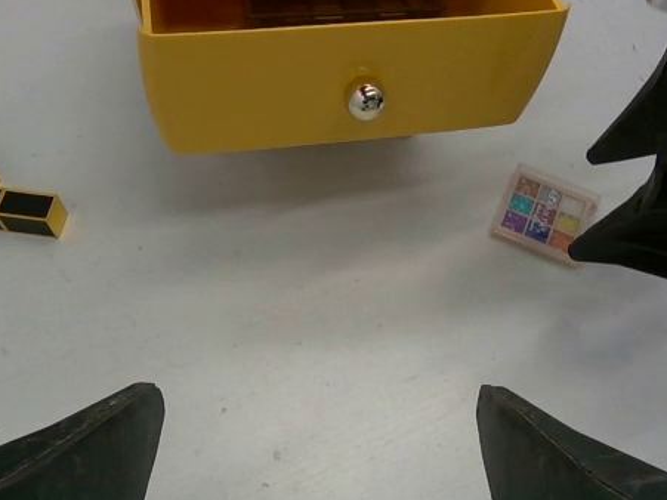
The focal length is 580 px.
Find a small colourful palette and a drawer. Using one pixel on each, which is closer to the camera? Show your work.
Small colourful palette: at (544, 212), depth ≈ 46.1 cm
Drawer: at (258, 59), depth ≈ 28.0 cm
Compare the depths: 28.0 < 46.1
Closer to the camera: drawer
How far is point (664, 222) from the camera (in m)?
0.32
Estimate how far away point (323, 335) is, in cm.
40.1
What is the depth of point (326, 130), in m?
0.33
